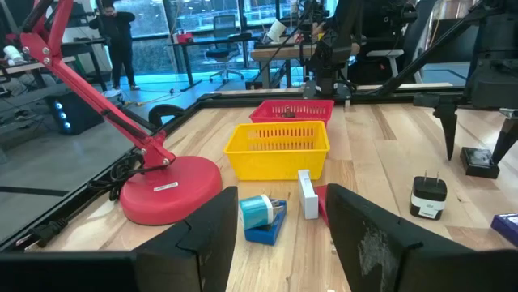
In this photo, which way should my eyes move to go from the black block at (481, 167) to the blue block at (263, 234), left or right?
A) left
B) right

A)

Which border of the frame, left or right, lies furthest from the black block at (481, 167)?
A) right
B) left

B)

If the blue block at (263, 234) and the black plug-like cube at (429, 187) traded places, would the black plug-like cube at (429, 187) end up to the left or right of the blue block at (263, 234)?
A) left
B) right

A)

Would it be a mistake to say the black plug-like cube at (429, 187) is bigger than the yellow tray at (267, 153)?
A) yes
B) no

A)

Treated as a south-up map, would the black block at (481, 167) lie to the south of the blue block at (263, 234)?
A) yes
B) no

A)

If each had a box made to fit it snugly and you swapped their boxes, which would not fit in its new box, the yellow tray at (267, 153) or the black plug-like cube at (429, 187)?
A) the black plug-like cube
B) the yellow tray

B)

